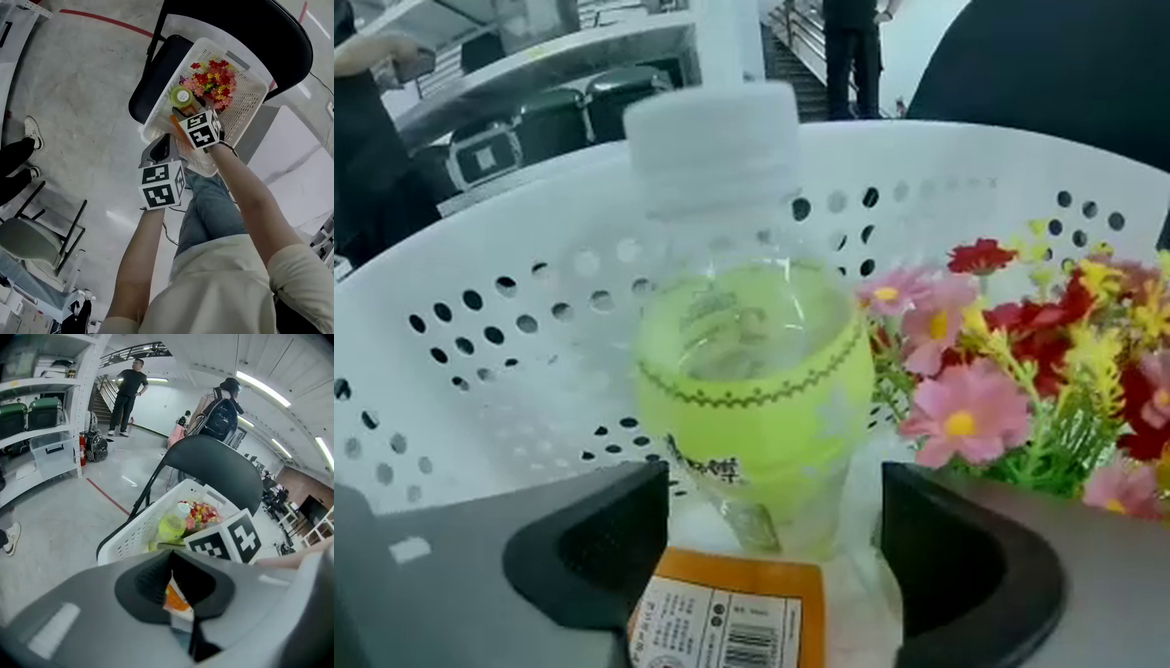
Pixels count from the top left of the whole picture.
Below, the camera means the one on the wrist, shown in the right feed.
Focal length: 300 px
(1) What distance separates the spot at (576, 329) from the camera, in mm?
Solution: About 108 mm.
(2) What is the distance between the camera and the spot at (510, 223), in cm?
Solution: Depth: 8.2 cm.
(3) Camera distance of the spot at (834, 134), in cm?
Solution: I'd say 9.2 cm.
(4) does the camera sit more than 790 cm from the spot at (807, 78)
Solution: no
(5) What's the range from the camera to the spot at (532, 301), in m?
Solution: Roughly 0.098 m.
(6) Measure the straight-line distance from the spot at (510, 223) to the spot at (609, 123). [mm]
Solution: Roughly 1122 mm.
